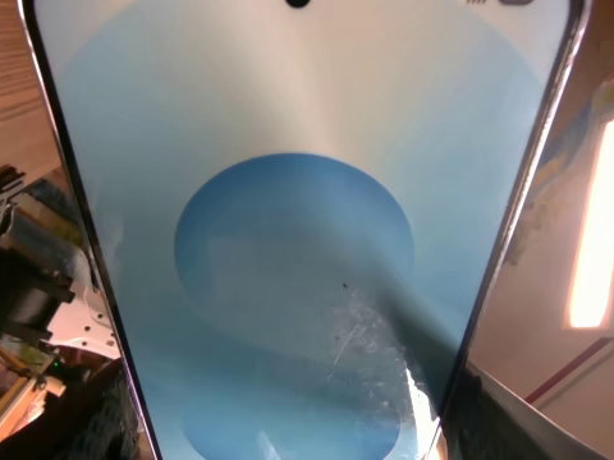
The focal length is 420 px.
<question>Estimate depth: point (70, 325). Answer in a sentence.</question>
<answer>From where the picture was taken, point (70, 325) is about 438mm away.</answer>
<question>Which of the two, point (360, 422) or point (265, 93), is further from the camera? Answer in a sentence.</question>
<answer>Looking at point (360, 422) and point (265, 93), the one further back is point (360, 422).</answer>
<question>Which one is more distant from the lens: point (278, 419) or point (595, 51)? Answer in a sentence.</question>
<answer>Out of point (278, 419) and point (595, 51), the one further from the camera is point (595, 51).</answer>
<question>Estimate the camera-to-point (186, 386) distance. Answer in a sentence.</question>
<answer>The camera sees point (186, 386) at a depth of 91mm.</answer>
